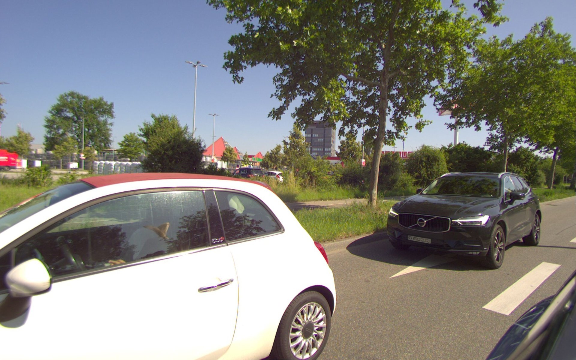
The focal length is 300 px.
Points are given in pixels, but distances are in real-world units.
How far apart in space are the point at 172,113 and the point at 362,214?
96.1 feet

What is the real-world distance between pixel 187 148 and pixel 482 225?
1228cm

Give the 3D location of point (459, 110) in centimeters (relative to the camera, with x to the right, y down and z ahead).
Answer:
(1166, -421, 1977)

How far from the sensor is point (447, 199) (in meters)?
5.59

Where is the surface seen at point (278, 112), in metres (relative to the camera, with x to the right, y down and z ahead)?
(-0.15, -1.77, 8.51)

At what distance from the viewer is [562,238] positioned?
7554 mm

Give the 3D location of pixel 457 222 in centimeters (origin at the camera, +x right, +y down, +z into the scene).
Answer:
(284, 72, 487)

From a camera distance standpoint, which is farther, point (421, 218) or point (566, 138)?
point (566, 138)

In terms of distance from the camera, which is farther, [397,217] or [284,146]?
[284,146]

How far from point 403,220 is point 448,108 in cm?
1789

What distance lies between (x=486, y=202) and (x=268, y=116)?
5.59m

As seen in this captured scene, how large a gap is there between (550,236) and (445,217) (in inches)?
193

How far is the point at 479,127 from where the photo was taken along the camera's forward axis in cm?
2259

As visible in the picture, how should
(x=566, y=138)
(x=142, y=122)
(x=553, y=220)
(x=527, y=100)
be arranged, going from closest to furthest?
(x=553, y=220)
(x=527, y=100)
(x=566, y=138)
(x=142, y=122)

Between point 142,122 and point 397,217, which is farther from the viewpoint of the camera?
point 142,122

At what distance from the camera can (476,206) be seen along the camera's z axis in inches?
197

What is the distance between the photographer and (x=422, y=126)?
12203 millimetres

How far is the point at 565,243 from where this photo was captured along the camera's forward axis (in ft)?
22.5

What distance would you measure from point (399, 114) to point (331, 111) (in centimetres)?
585

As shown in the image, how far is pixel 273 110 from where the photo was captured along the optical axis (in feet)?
27.6

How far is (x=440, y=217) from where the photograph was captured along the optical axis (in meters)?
5.10

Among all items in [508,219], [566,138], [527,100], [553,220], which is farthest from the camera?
[566,138]

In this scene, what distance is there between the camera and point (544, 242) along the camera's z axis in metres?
7.02
